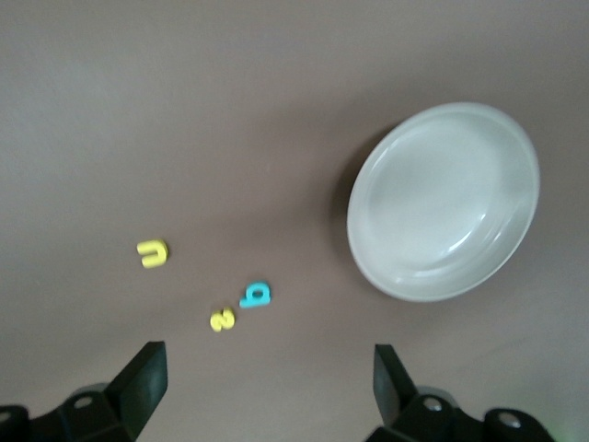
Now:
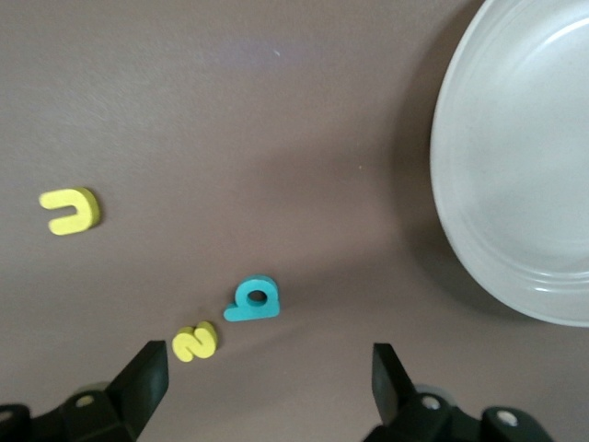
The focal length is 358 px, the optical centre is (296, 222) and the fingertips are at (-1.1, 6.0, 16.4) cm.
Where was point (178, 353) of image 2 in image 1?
[213, 325]
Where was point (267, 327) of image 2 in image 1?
[263, 310]
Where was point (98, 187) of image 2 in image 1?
[167, 237]
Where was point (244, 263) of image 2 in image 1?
[249, 275]
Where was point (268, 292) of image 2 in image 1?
[264, 291]
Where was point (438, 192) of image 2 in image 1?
[349, 238]
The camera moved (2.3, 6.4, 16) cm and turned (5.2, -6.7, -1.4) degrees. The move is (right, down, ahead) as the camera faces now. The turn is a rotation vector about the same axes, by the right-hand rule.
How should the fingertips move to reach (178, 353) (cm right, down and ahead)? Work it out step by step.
In image 1: (213, 325)
Lens distortion: small
Corrected for the turn = (213, 325) rotated by (-5.2, 6.7, 1.4) degrees = (251, 357)
Parallax in x = 251 − 178 = 73 px
Pixels from centre = 251 − 296 = -45 px
Depth = (focal length × move right − pixels from centre × move ahead) ÷ parallax = (358 × 2.3 − (-45) × 16) ÷ 73 = (823.4 − (-720)) ÷ 73 = 1543.4 ÷ 73 = 21.1 cm
Right of the camera ≈ -7.1 cm
Down from the camera ≈ 7.8 cm
Offset = (right, down, depth) − fingertips = (-7.1, 7.8, 21.1) − (-1.1, 6.0, 16.4) = (-6.0, 1.8, 4.7) cm
Would the fingertips close on that exact spot? no
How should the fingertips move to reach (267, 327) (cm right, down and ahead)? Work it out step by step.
In image 1: (263, 310)
Lens distortion: small
Corrected for the turn = (263, 310) rotated by (-5.2, 6.7, 1.4) degrees = (302, 345)
Parallax in x = 302 − 267 = 35 px
Pixels from centre = 302 − 296 = 6 px
Depth = (focal length × move right − pixels from centre × move ahead) ÷ parallax = (358 × 2.3 − 6 × 16) ÷ 35 = (823.4 − 96) ÷ 35 = 727.4 ÷ 35 = 20.8 cm
Right of the camera = (x − centre x) × depth ÷ focal length = (267 − 296) × 20.8 ÷ 358 = -1.7 cm
Down from the camera = (y − centre y) × depth ÷ focal length = (327 − 222) × 20.8 ÷ 358 = 6.1 cm
Offset = (right, down, depth) − fingertips = (-1.7, 6.1, 20.8) − (-1.1, 6.0, 16.4) = (-0.6, 0.1, 4.4) cm
Would the fingertips close on that exact spot? no
